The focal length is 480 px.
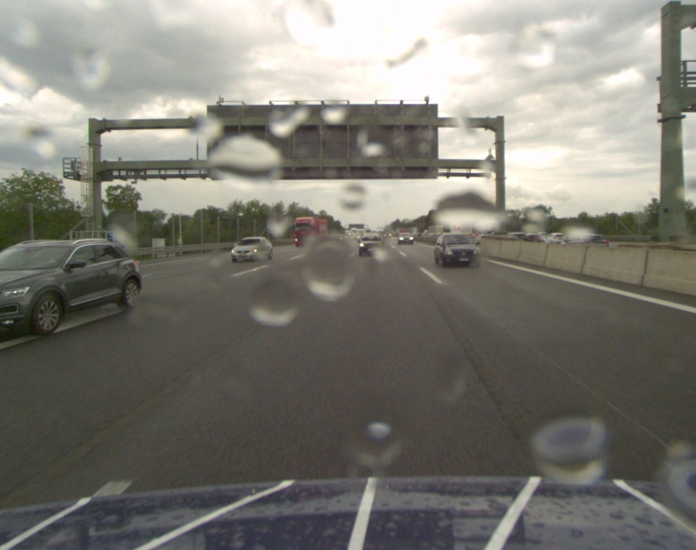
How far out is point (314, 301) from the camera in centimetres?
1195

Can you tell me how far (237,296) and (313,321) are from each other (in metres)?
4.37

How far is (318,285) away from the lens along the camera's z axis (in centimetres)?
1516

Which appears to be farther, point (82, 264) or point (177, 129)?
point (177, 129)

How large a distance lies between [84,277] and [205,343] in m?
3.21

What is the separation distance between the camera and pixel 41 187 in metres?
71.4

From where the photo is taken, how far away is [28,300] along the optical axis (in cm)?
781

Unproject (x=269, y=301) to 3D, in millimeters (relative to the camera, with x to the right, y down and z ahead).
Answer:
(-1932, 616, 12208)

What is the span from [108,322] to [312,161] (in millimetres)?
25915

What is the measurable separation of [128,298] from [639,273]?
12094mm

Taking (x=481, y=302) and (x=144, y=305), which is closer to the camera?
(x=481, y=302)

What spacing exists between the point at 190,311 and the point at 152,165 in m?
27.5

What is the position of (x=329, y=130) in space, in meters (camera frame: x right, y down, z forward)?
(-1.31, -10.65, 34.71)

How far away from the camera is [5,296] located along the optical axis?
7639 mm

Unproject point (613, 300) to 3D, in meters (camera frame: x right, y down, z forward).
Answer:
(5.97, 0.56, 10.54)

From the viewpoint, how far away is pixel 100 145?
35.4 m

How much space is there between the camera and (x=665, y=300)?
32.8 ft

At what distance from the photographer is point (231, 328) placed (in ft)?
29.2

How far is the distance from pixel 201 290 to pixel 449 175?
80.0 feet

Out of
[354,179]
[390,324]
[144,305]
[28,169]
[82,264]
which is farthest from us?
[28,169]

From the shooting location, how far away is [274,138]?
3500cm

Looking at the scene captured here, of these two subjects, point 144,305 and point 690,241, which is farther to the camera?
point 690,241

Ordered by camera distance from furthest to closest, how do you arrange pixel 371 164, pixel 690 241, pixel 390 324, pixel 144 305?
pixel 371 164
pixel 690 241
pixel 144 305
pixel 390 324
